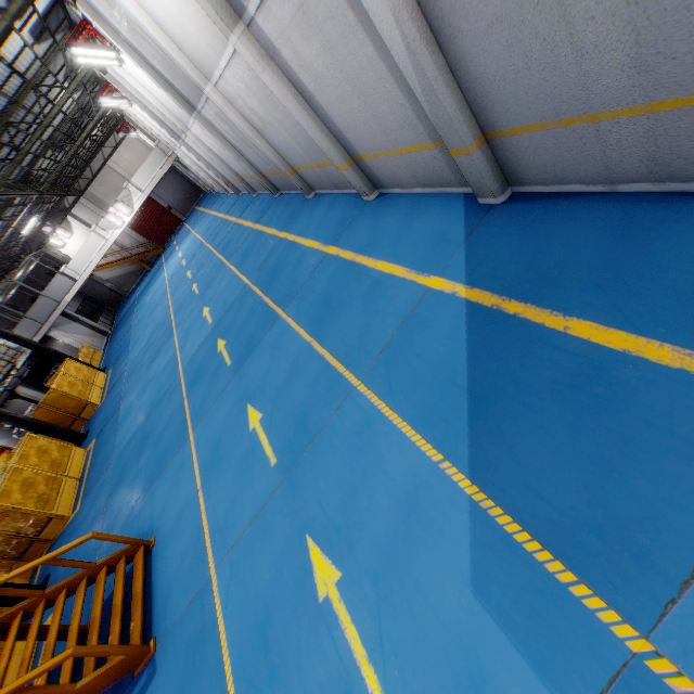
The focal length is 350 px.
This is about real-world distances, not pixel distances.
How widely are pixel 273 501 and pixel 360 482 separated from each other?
179cm

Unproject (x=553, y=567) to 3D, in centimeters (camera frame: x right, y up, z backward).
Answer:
(170, -182, -286)

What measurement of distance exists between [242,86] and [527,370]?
30.4ft

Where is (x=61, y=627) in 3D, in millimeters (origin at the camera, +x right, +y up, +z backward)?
(-5922, -5809, -7191)

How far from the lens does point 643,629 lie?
2.38m

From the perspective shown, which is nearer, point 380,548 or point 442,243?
point 380,548

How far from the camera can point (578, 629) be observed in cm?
259

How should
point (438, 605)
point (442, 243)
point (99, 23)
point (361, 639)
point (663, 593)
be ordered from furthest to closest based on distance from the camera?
point (99, 23) > point (442, 243) > point (361, 639) > point (438, 605) > point (663, 593)

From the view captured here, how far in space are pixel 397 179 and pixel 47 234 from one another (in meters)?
40.3

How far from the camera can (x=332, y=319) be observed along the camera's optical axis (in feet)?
23.4

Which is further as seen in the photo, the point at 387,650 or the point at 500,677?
the point at 387,650

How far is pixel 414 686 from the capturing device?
3090 mm

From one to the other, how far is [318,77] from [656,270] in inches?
237

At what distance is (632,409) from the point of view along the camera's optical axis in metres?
3.04

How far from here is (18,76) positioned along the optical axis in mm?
13266

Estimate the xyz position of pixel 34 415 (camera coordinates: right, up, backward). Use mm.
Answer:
(-15848, -3488, -17578)

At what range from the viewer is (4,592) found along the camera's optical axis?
6.36 m

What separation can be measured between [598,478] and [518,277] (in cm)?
258

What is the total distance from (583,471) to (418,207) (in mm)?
5640

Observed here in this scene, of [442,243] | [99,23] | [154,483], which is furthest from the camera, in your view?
[99,23]

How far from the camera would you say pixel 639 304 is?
3.42 meters

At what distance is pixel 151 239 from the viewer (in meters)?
37.4

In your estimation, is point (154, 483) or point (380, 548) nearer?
point (380, 548)
